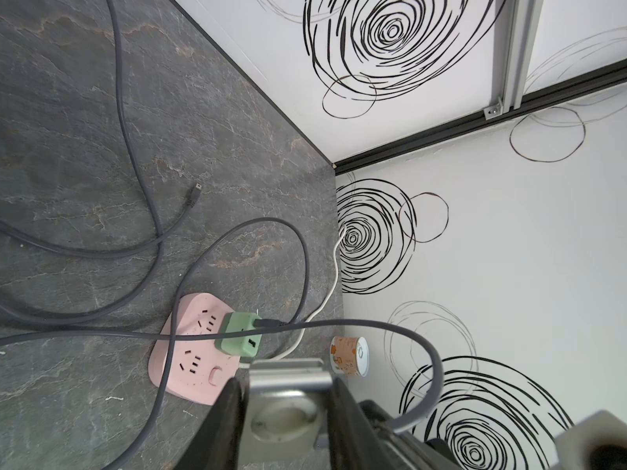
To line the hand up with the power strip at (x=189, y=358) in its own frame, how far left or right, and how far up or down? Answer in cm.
It's 9.9 cm left and 13.8 cm down in the gripper's frame.
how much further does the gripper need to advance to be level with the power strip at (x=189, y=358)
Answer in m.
Still 0.127 m.
